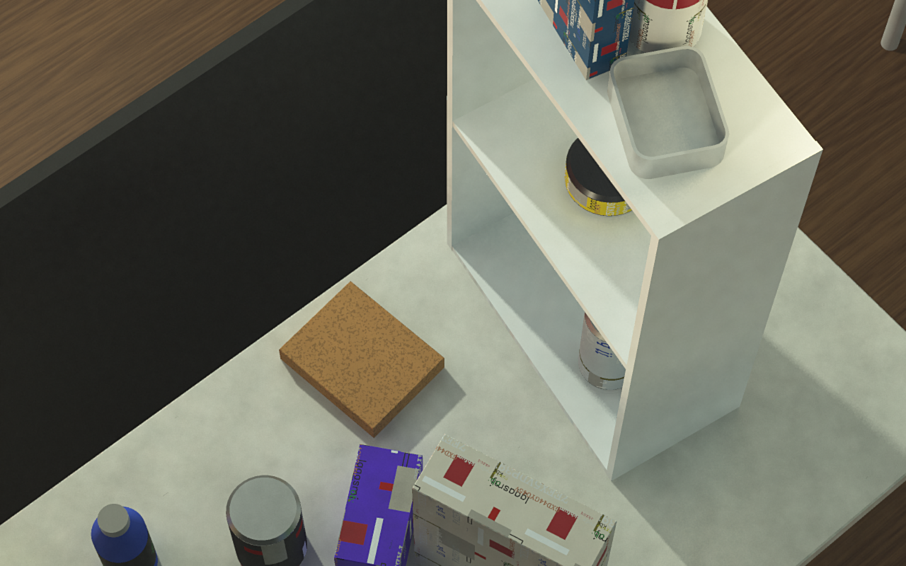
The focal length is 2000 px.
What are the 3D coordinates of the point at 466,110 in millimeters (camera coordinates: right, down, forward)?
(14, -171, 1988)

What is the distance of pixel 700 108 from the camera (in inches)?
66.34

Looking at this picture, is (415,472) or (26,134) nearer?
(415,472)

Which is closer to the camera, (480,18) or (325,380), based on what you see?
(480,18)

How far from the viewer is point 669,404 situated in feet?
6.56

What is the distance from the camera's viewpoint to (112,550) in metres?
1.97

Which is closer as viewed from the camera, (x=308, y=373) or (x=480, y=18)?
(x=480, y=18)

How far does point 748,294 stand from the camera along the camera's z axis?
1864mm

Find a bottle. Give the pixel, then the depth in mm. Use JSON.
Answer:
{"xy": [122, 538], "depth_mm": 1958}

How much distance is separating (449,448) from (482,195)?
0.37 metres

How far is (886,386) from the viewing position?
2.15 m

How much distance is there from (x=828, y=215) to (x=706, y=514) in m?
1.10

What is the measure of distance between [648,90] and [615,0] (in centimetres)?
11.0

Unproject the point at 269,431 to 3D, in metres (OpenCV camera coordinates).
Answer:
(-0.195, 0.158, 2.129)

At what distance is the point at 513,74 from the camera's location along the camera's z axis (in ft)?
6.50

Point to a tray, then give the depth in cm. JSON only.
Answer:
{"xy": [667, 112], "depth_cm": 168.3}

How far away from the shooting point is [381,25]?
2.38 meters

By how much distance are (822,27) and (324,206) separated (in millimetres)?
1032

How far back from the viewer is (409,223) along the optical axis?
2854 mm
